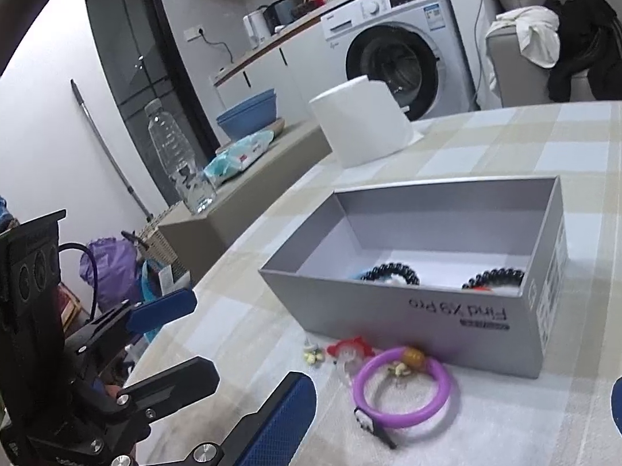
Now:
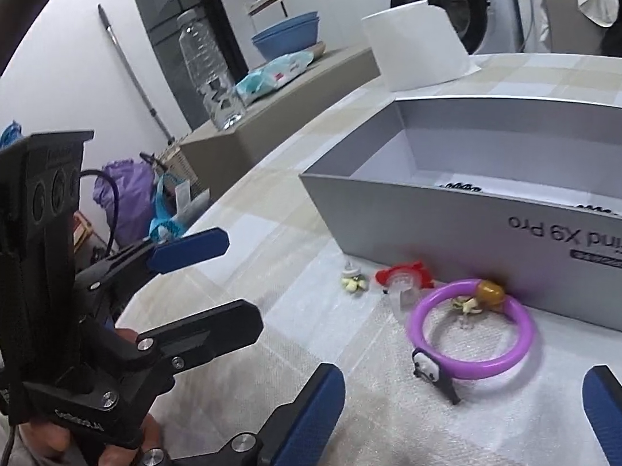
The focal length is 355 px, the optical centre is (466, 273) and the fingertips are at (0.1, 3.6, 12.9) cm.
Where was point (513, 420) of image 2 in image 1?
[438, 458]
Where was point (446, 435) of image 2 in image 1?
out of view
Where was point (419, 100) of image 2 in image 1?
[354, 192]
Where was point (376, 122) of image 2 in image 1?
[319, 215]
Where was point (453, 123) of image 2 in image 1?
[383, 209]
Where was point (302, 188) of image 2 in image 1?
[263, 280]
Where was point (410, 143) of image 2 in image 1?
[353, 228]
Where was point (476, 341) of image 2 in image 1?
[408, 397]
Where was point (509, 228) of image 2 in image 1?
[413, 307]
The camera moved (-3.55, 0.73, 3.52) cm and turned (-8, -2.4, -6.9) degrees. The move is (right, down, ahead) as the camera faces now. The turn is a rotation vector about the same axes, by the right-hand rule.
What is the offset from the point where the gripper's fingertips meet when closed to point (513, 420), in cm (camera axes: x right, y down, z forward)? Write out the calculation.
Same point in image 1: (438, 458)
Lens distortion: too large to triangulate
Estimated depth ≈ 13.3 cm
Right of the camera ≈ 1.9 cm
Down from the camera ≈ 5.9 cm
Offset = (right, down, depth) − fingertips = (1.9, 5.9, 13.3) − (0.1, 3.6, 12.9) = (1.8, 2.3, 0.4) cm
Between the fingers? no
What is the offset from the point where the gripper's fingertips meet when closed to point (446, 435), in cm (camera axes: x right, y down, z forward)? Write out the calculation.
Same point in image 1: out of view, so can't triangulate
Estimated depth ≈ 13.4 cm
Right of the camera ≈ -0.8 cm
Down from the camera ≈ 6.6 cm
Offset = (right, down, depth) − fingertips = (-0.8, 6.6, 13.4) − (0.1, 3.6, 12.9) = (-0.9, 3.0, 0.5) cm
Between the fingers? no
